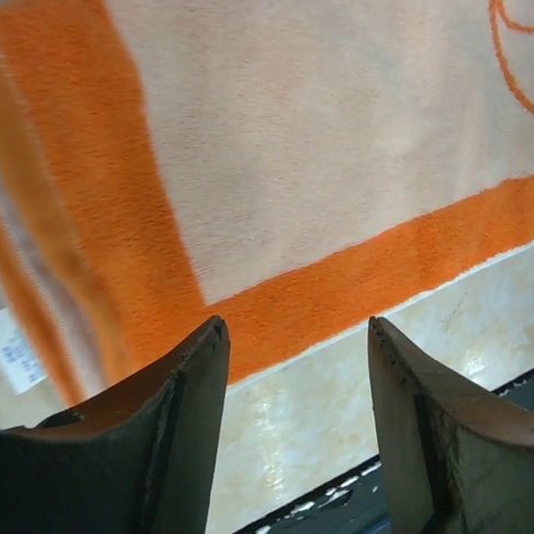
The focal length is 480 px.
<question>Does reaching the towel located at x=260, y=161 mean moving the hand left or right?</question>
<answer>Left.</answer>
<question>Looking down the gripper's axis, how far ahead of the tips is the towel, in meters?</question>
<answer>Roughly 0.092 metres.</answer>
